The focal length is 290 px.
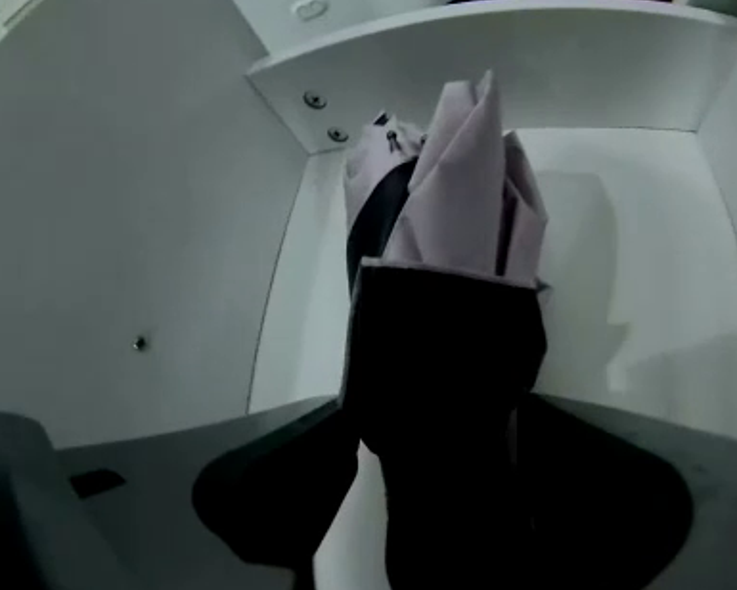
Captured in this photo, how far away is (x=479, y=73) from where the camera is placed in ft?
0.393

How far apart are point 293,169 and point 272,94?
5.6cm

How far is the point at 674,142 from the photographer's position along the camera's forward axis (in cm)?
9.9

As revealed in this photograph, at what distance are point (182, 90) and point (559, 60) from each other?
21.1 cm

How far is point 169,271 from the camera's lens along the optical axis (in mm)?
146

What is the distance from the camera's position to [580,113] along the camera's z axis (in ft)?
0.395

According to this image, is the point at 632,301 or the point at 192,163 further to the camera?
the point at 192,163

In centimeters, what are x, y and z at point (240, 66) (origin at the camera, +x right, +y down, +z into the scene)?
(-9.4, -14.9, 15.6)

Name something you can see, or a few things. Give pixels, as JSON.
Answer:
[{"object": "open white drawer", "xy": [521, 18]}]

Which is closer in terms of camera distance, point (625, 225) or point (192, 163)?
point (625, 225)

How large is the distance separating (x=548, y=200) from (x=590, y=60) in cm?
8.1

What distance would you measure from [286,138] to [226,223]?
0.264 feet

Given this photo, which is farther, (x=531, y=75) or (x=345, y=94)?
(x=345, y=94)

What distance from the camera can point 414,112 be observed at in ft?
0.512

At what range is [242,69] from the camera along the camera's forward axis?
6.22 inches

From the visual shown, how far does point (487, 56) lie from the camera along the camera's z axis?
0.358 feet

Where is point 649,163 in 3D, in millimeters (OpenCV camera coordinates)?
(159, -71, 106)

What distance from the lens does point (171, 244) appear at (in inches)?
5.71
